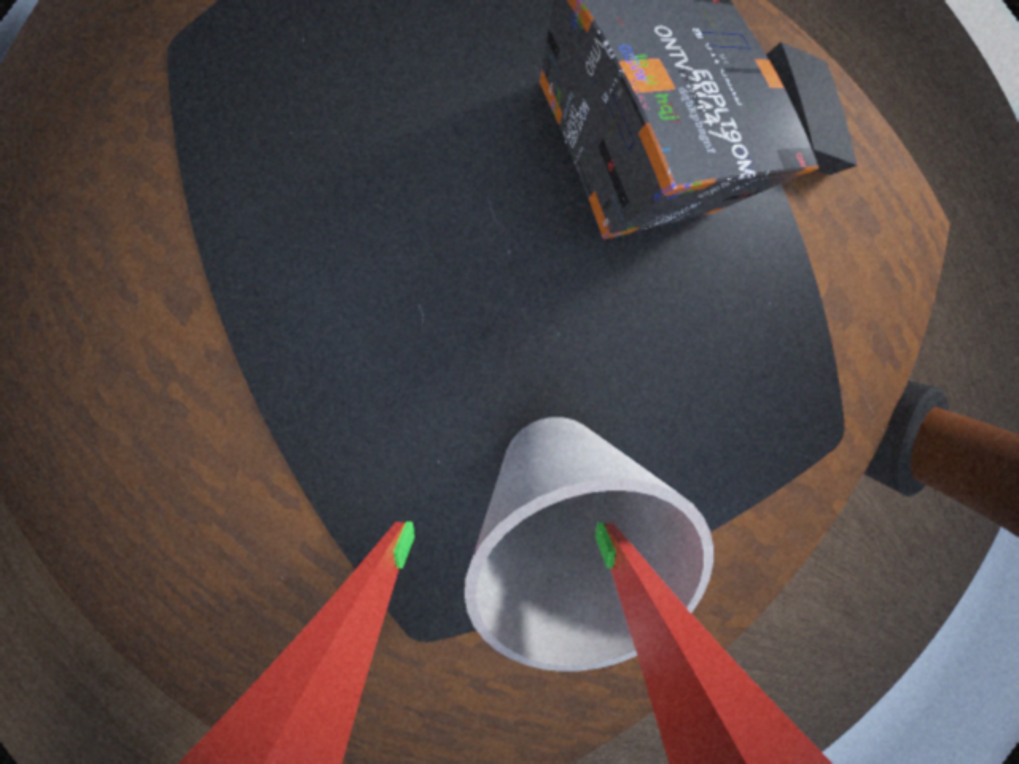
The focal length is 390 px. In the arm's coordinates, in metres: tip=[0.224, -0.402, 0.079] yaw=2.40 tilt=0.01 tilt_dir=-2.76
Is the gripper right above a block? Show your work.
Block: at (815, 107)
Spot straight below the gripper: (504, 485)
Offset right in the image ≈ 0.174 m
Offset up in the image ≈ 0.198 m
Image right, in the arm's axes = (cos(yaw), sin(yaw)) = (cos(2.40), sin(2.40)) = (-0.737, 0.675)
Image up, in the arm's axes = (-sin(yaw), cos(yaw)) = (-0.675, -0.737)
Move = offset right × image right + offset up × image up = 0.174 × (-0.737, 0.675) + 0.198 × (-0.675, -0.737) = (-0.262, -0.028) m
New position = tip + move = (0.224, -0.402) + (-0.262, -0.028) = (-0.038, -0.430) m
Distance to move = √((-0.262)² + (-0.028)²) = 0.263 m
Lined up (within 0.02 m)? 0.263 ≥ 0.02, so no
